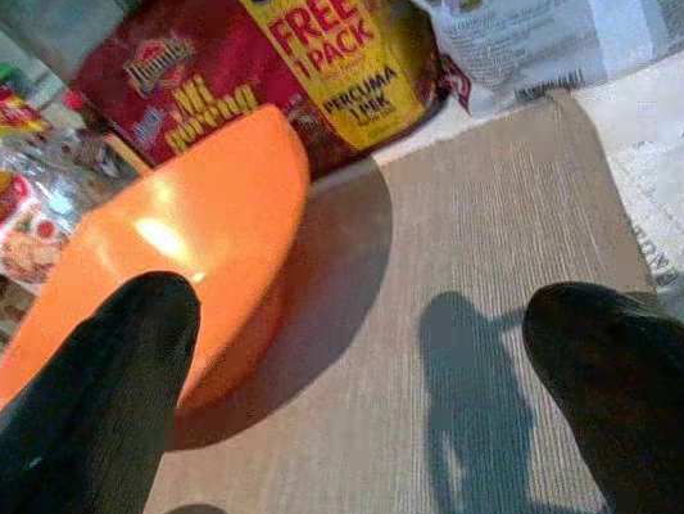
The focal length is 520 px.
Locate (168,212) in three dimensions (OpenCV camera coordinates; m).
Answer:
(-0.098, -0.025, 0.290)

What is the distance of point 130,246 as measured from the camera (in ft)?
0.965

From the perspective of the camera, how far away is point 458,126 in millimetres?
257

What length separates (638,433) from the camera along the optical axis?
0.071m

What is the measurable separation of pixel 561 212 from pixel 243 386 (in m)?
0.148

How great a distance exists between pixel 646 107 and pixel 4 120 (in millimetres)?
413

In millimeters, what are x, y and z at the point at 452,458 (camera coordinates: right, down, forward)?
(33, 60, 156)

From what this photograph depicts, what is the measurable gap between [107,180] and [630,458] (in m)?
0.408

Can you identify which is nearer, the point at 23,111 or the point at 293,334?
the point at 293,334

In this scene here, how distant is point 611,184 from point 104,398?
0.179 meters

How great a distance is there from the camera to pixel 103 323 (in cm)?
7.6

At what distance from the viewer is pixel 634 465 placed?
0.073 metres

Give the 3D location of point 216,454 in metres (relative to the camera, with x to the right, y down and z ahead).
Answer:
(-0.052, 0.081, 0.211)

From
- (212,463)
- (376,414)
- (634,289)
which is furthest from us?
(212,463)

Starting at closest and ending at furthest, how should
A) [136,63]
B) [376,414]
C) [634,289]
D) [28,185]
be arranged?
[634,289] < [376,414] < [136,63] < [28,185]

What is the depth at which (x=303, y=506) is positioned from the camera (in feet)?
0.567

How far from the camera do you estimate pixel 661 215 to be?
6.57 inches

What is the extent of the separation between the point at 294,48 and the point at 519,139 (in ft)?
0.371

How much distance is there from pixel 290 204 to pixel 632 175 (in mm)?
121

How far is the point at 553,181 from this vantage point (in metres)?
0.199

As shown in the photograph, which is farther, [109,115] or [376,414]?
[109,115]

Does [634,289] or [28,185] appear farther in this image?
[28,185]

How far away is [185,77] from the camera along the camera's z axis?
0.268 metres
